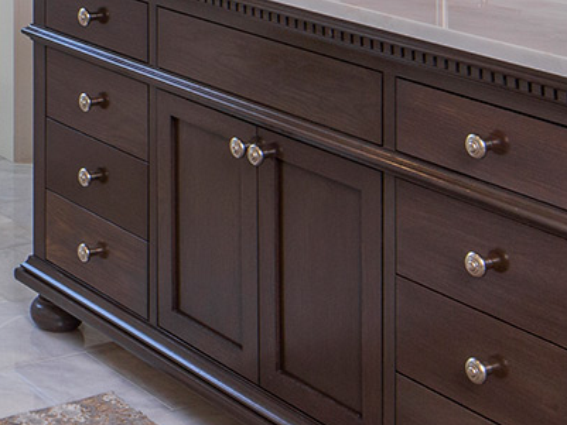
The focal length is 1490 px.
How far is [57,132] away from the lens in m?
3.00

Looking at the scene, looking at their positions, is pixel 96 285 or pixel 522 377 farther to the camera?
pixel 96 285

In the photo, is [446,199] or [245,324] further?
[245,324]

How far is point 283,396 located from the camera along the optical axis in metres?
2.40

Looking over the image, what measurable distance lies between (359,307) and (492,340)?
12.3 inches

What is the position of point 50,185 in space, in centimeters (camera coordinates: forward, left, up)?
(306, 48, 6)

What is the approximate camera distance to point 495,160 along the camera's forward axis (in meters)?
1.87

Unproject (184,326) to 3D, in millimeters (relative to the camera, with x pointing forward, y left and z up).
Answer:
(2657, 175, -203)

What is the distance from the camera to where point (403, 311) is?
6.90ft

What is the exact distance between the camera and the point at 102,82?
280 centimetres

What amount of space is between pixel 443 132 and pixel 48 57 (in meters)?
1.24

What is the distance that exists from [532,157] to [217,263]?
86 centimetres

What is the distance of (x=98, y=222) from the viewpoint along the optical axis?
290cm

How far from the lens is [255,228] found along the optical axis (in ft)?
7.92

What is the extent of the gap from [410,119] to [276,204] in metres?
0.40

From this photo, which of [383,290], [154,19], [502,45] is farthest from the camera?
[154,19]

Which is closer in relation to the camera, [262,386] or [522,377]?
[522,377]

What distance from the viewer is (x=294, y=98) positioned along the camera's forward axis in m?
2.26

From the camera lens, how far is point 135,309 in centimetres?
281

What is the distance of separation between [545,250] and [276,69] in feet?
2.08

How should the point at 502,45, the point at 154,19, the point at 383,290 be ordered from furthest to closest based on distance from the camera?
the point at 154,19 > the point at 383,290 > the point at 502,45

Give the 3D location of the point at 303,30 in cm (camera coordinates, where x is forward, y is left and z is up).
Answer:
(219, -3, 27)

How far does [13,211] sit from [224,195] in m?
1.62
